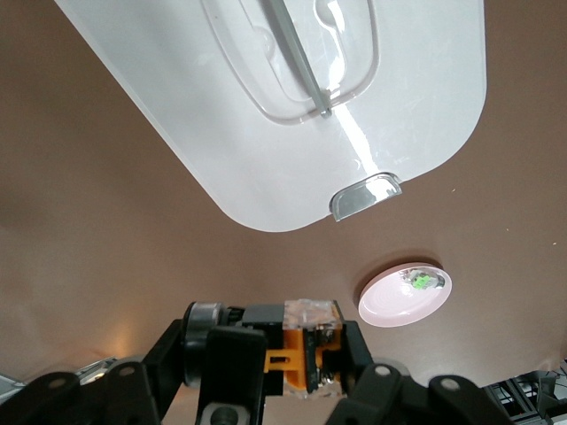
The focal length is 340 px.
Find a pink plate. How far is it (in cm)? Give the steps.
Pixel: (394, 300)
Endpoints: (359, 312), (448, 276)
Size in pixels = √((448 - 359)² + (312 - 276)²) = 96 px
Physical size ≈ 18.0 cm
Depth = focal length × physical size / size in pixels = 340 × 18.0 / 96 = 63.8 cm
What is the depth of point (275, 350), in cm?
13.3
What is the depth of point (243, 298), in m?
0.618
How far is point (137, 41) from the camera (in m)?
0.207
